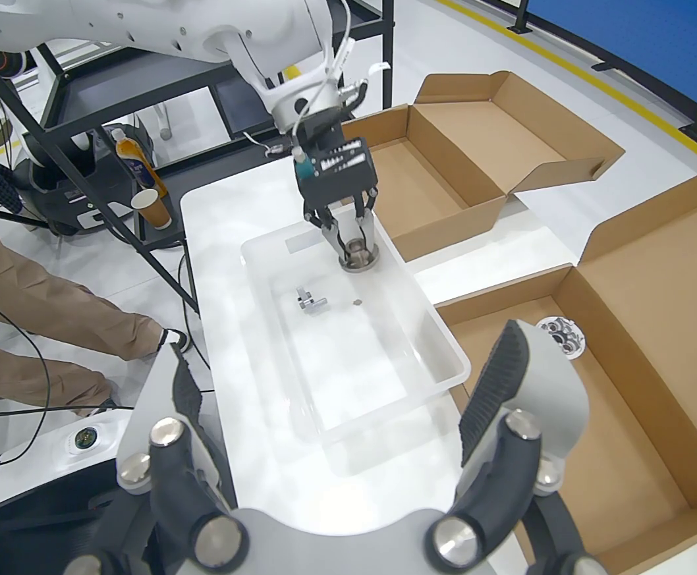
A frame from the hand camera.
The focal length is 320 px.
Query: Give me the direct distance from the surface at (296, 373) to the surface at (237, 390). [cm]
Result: ~8.2 centimetres
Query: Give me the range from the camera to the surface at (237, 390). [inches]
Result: ~16.6 inches
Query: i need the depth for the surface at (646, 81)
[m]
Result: ~1.586 metres
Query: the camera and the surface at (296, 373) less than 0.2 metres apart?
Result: no
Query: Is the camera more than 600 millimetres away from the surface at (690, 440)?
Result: no
